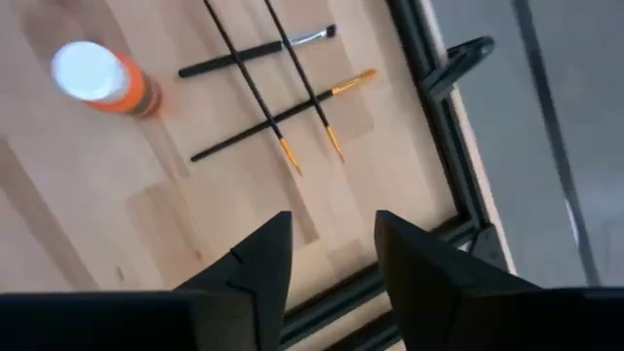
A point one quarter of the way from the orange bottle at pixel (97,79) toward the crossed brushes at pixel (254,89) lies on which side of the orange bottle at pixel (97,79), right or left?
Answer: Right
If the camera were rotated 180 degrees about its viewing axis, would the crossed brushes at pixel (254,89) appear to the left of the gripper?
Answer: No
